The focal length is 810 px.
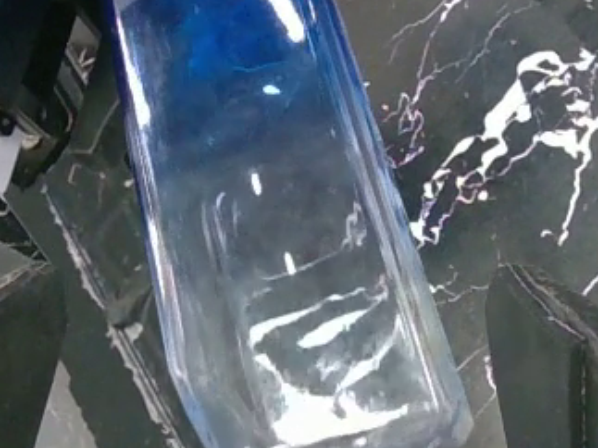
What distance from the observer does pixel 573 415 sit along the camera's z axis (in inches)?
4.04

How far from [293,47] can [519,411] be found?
10.6 cm

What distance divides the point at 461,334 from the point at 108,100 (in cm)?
20.1

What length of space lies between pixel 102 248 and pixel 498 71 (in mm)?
272

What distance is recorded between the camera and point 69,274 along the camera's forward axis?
1.722 ft

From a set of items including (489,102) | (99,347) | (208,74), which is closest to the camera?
(208,74)

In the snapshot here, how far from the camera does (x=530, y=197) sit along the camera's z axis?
0.369 m

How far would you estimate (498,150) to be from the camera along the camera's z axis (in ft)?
1.245

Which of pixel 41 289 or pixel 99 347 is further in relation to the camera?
pixel 99 347

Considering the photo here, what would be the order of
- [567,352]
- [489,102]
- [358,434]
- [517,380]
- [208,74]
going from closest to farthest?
[567,352], [517,380], [358,434], [208,74], [489,102]

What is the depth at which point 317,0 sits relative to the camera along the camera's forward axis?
0.200 metres

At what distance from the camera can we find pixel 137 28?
209mm

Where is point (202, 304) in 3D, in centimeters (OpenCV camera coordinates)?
(-2.2, 1.8, 18.8)

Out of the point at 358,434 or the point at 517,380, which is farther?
the point at 358,434

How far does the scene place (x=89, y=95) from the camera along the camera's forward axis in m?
0.269

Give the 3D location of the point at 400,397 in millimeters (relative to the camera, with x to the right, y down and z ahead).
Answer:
(23, 38, 178)

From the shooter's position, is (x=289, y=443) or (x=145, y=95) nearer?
(x=289, y=443)

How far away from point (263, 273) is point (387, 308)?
0.097 ft

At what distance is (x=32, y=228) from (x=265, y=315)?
0.403 metres

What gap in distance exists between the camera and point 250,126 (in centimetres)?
19.5

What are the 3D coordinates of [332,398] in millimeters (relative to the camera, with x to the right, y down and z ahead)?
(8, 39, 181)

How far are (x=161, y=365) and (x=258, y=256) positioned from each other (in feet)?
1.012

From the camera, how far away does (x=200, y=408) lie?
0.184 metres
